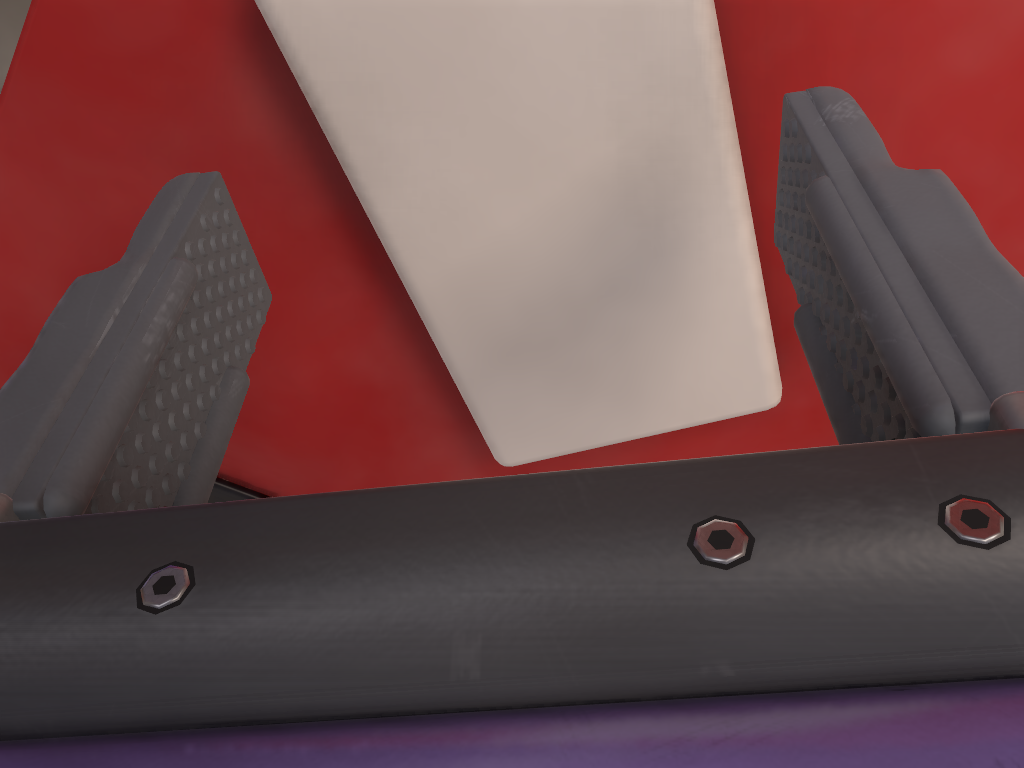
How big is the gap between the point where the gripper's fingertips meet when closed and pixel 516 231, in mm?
33

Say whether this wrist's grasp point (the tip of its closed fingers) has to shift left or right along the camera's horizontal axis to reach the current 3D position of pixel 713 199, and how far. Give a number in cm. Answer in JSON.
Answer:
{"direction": "right", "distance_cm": 4.4}

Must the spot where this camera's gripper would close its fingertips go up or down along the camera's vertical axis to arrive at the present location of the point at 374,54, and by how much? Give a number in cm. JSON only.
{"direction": "up", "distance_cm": 3.0}

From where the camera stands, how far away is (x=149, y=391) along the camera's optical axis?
0.116 meters

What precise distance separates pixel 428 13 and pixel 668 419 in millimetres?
117

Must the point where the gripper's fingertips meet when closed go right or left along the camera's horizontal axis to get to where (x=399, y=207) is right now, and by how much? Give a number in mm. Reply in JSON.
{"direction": "left", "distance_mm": 23}

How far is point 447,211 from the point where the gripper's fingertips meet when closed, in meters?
0.032

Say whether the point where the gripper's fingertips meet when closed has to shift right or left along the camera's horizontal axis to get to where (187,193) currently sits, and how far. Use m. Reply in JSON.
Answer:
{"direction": "left", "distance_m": 0.053}

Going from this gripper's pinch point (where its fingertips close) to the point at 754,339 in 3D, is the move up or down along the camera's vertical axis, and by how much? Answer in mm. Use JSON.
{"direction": "down", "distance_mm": 21}

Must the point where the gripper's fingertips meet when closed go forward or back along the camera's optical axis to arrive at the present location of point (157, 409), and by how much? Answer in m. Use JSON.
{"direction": "back", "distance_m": 0.033}

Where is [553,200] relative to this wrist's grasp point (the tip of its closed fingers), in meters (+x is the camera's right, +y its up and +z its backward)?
(0.010, 0.007, -0.027)

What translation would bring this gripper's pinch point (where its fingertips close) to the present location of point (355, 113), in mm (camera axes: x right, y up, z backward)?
(-29, 21, -15)

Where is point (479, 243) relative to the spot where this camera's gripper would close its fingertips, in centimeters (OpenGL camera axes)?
(-0.6, -0.1, -3.5)

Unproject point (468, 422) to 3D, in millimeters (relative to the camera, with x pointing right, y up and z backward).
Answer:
(-13, -11, -242)

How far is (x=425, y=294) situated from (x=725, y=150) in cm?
7.3

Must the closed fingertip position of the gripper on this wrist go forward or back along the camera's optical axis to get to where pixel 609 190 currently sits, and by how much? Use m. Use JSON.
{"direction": "forward", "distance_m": 0.026}

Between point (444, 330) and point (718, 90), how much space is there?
81 millimetres

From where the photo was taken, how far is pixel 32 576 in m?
0.069

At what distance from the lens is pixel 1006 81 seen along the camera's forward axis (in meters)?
0.173

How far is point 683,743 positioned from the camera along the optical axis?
5.1 centimetres
